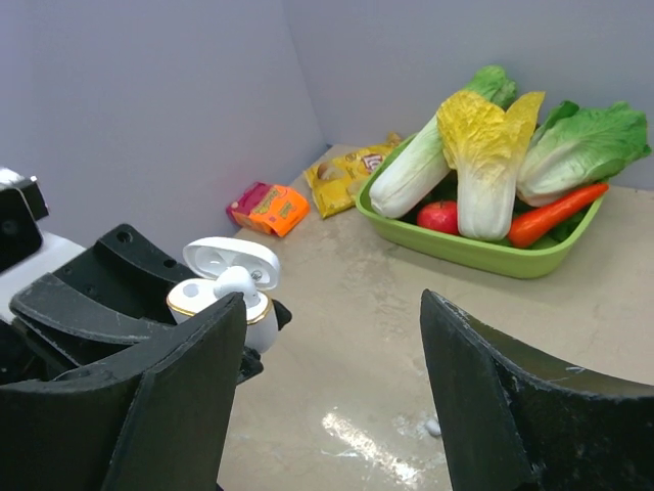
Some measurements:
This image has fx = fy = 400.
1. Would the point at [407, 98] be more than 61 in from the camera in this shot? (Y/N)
N
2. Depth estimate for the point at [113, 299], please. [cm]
Roughly 22.4 cm
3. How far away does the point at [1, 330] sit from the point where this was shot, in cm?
Roughly 23.4 cm
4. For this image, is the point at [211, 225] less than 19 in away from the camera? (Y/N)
N
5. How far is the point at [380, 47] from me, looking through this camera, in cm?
Roughly 76.5 cm
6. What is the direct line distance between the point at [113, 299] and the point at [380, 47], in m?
Roughly 0.715 m
